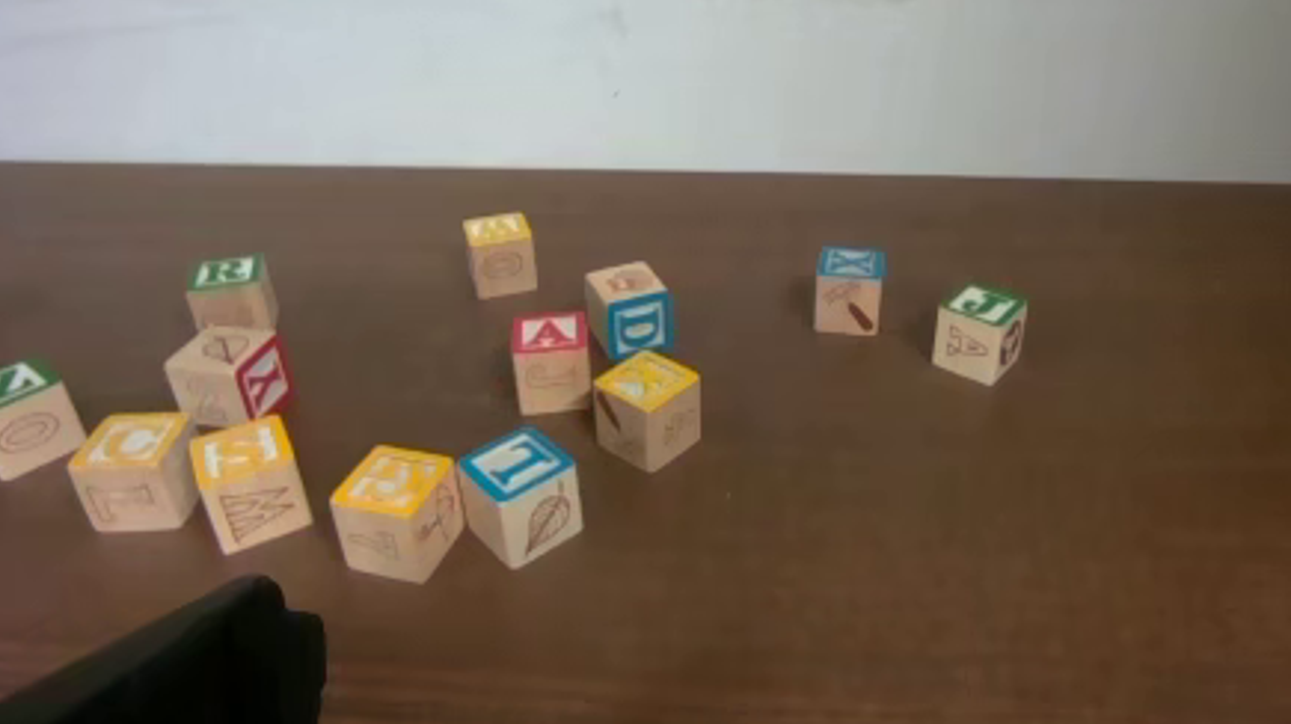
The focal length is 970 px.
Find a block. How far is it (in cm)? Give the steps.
Location: (396, 499)
Edges: (334, 498), (465, 527)
Span in the image = √((465 - 334)² + (527 - 498)²) = 134 px
Physical span ≈ 4.4 cm
Depth = focal length · physical span / span in the image = 970 · 4.4 / 134 = 31.9 cm
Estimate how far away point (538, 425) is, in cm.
40.1
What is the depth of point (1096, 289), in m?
0.509
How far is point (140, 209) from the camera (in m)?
0.576
